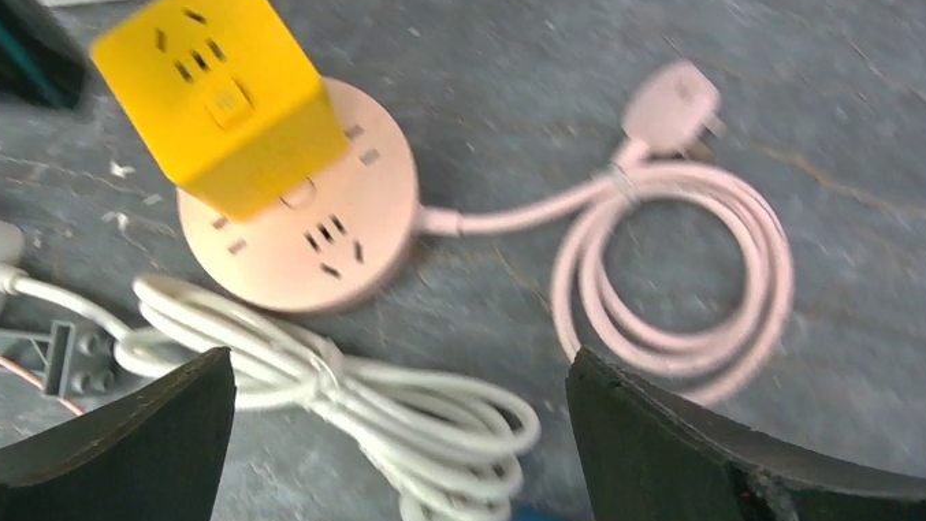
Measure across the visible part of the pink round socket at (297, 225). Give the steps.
True size ≈ 9.7 cm
Endpoints: (220, 284), (408, 142)
Apparent size = √((408 − 220)² + (284 − 142)²) = 236 px
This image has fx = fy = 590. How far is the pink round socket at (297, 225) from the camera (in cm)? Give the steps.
Depth = focal length × true size / apparent size = 590 × 9.7 / 236 = 24.2 cm
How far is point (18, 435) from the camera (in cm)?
26.8
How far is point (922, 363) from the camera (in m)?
0.25
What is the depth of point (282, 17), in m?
0.29
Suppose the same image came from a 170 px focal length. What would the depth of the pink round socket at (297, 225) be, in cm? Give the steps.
Depth = focal length × true size / apparent size = 170 × 9.7 / 236 = 7.0 cm
